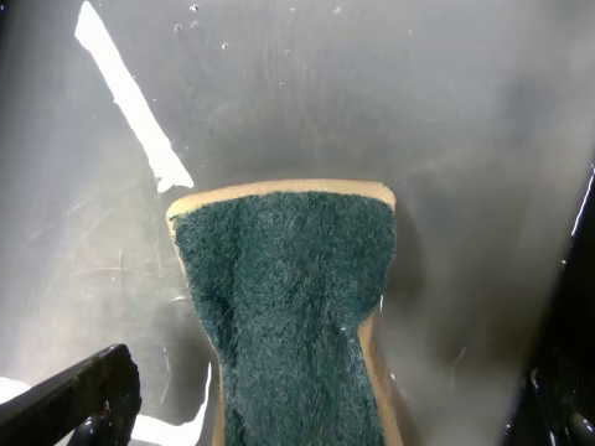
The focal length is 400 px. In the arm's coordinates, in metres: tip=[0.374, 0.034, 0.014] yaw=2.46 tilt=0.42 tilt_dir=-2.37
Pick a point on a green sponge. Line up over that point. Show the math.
Green sponge: at (282, 310)
Spot straight below the gripper: (333, 366)
Offset right in the image ~ -0.011 m
Offset up in the image ~ 0.015 m
Image right, in the arm's axes = (cos(yaw), sin(yaw)) = (cos(2.46), sin(2.46)) = (-0.777, 0.630)
Image up, in the arm's axes = (-sin(yaw), cos(yaw)) = (-0.630, -0.777)
Move = offset right * image right + offset up * image up = -0.011 * (-0.777, 0.630) + 0.015 * (-0.630, -0.777) = (-0.001, -0.019) m
Goal = tip + move = (0.374, 0.034) + (-0.001, -0.019) = (0.373, 0.015) m
Distance to move = sqrt((-0.001)**2 + (-0.019)**2) = 0.019 m
Lined up already (within 0.02 m)? 0.019 < 0.02, so yes
